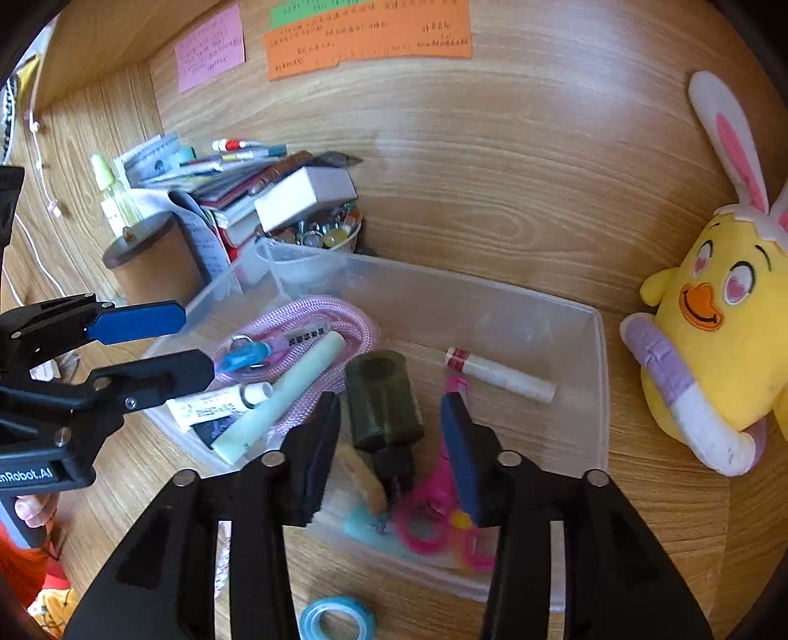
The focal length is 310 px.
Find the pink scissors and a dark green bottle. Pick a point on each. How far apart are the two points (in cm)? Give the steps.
Pink scissors: pixel (434, 512), depth ≈ 14.0 cm
Dark green bottle: pixel (384, 399), depth ≈ 16.1 cm
Offset in the image plane ≈ 6.6 cm
Depth offset = 16.1 − 14.0 = 2.1 cm
Distance = √(offset in the image plane² + depth offset²) = √(6.6² + 2.1²) = 6.9 cm
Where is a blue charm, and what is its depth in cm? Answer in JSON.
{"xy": [246, 352], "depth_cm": 16.4}
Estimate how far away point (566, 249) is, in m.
0.24
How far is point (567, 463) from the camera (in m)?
0.16
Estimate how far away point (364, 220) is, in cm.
31.0
